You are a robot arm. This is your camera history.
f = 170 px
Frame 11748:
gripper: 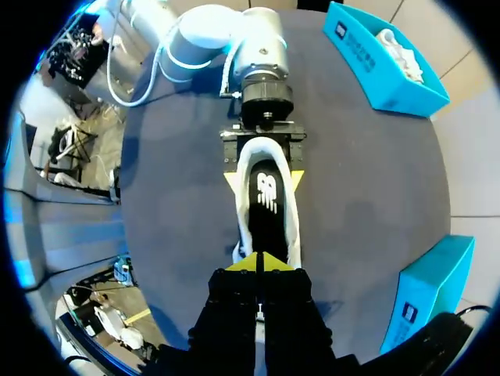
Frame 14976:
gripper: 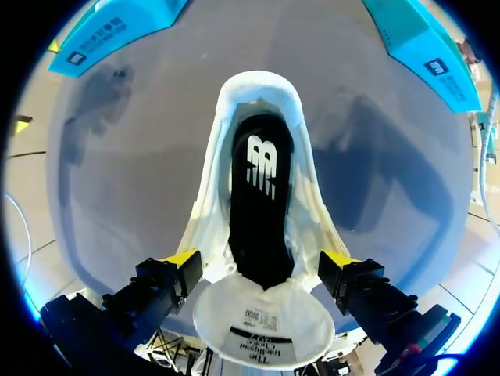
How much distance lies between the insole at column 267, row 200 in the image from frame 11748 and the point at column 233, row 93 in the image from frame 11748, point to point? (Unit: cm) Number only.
18.1
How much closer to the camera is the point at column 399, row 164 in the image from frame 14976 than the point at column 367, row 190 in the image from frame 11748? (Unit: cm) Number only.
8.7
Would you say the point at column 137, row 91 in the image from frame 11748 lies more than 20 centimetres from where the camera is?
Yes
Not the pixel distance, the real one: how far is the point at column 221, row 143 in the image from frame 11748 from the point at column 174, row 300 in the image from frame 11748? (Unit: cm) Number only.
35.3
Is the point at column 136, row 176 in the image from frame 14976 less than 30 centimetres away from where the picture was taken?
Yes
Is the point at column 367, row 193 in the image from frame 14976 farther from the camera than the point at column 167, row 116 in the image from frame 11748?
No
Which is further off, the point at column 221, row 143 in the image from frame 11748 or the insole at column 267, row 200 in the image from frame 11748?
point at column 221, row 143 in the image from frame 11748
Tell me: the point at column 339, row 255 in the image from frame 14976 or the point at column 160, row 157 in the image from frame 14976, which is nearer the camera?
point at column 339, row 255 in the image from frame 14976
